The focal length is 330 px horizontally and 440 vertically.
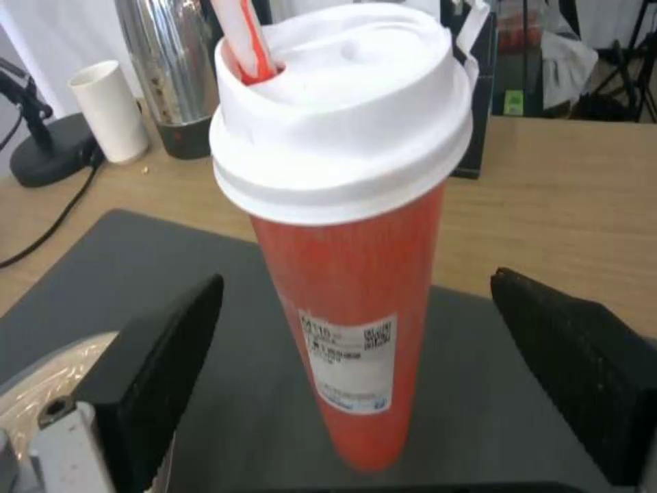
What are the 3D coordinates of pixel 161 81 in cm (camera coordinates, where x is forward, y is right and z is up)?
(42.7, -21.8, 16.2)

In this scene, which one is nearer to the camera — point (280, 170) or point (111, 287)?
point (280, 170)

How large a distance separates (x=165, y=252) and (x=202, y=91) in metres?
0.177

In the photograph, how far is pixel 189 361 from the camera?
0.097 metres

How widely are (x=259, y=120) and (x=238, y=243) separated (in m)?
0.285

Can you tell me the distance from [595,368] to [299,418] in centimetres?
19.8

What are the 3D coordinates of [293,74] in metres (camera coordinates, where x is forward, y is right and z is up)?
(0.099, -0.011, 0.039)

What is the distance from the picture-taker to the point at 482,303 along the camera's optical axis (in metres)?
0.275

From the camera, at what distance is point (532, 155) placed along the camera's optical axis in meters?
0.381

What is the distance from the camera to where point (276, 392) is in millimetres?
256

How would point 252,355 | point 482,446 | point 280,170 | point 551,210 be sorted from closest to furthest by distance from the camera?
1. point 280,170
2. point 482,446
3. point 252,355
4. point 551,210

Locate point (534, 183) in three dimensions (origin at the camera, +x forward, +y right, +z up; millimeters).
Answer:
(353, 219, 53)

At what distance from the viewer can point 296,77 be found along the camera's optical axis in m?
0.098

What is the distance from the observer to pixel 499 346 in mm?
251

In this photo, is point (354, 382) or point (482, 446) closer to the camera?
point (354, 382)

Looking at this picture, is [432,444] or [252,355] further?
[252,355]

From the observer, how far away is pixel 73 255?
0.389 metres

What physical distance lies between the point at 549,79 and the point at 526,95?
84.9cm

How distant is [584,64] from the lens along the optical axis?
138.1cm

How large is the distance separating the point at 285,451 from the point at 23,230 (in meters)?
0.450

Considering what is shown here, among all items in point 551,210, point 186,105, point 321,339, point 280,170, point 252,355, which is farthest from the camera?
point 186,105

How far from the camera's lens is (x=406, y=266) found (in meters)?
0.111

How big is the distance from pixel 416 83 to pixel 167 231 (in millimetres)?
375
